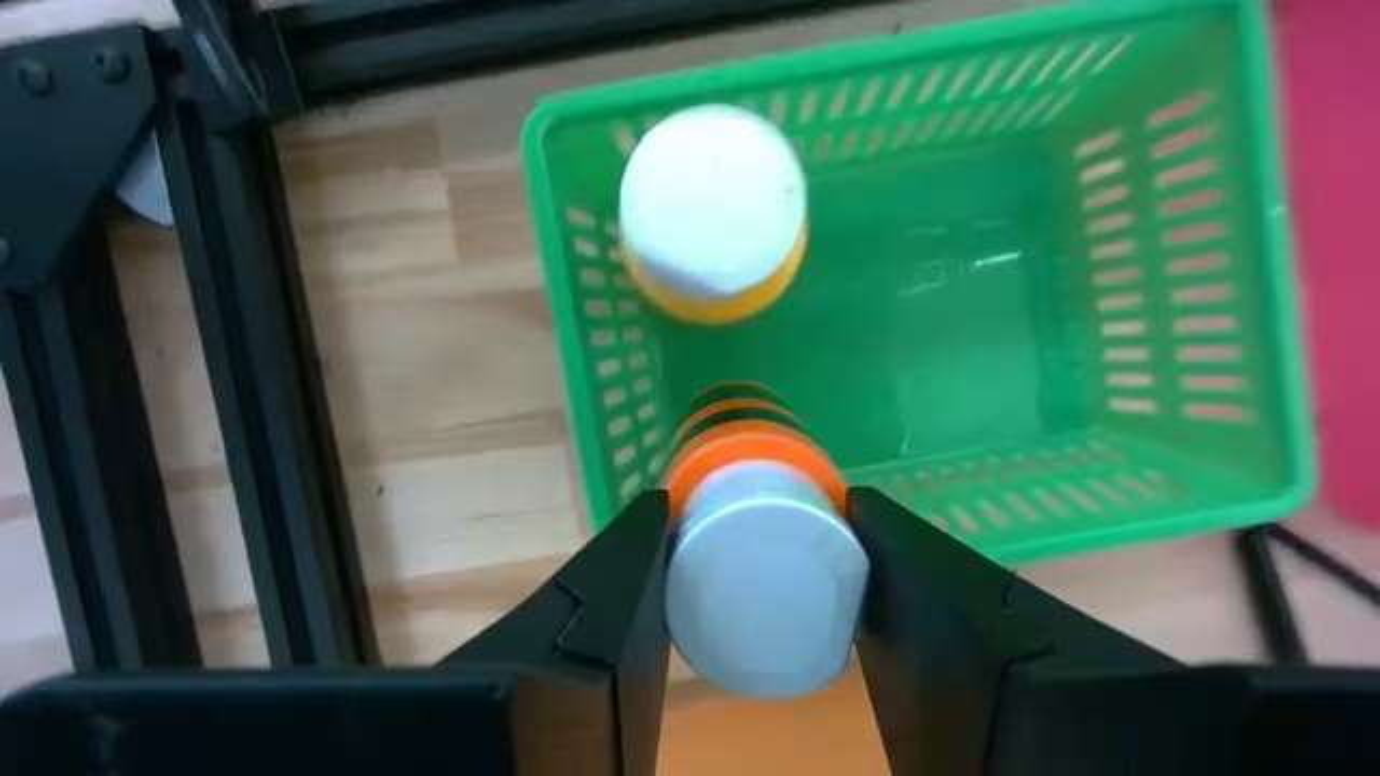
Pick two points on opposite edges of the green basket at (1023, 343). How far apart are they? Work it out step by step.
Physical size ~ 15.1 cm
Edges: (563, 359), (1287, 245)
Size in the image = sqrt((1287 - 563)**2 + (359 - 245)**2) = 733 px
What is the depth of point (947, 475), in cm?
18.9
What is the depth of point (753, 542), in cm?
8.6
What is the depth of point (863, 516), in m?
0.09
